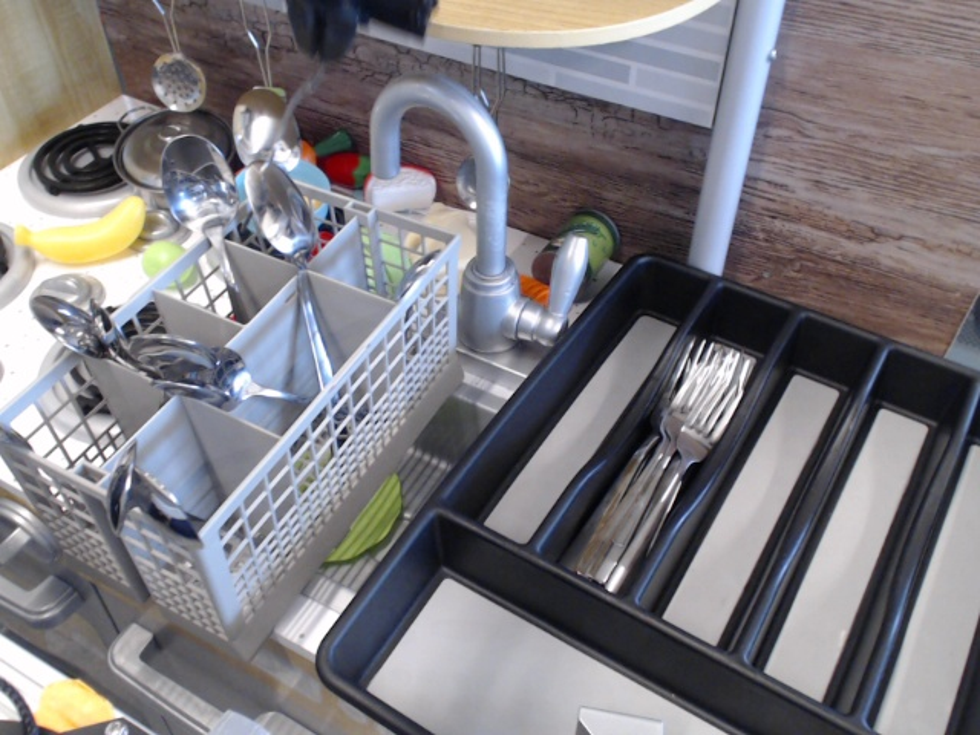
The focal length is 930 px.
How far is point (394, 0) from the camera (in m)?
0.45
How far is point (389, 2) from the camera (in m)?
0.46
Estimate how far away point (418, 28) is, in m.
0.47
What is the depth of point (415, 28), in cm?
46.9
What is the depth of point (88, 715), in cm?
25.7
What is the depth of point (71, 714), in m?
0.26
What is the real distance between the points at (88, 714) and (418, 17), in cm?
34.8
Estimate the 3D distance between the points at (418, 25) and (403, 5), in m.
0.01
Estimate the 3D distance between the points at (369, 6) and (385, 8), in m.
0.008
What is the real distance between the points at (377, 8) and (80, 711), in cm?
34.6
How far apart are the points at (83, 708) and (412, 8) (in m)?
0.35
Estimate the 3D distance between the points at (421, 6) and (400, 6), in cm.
2.1
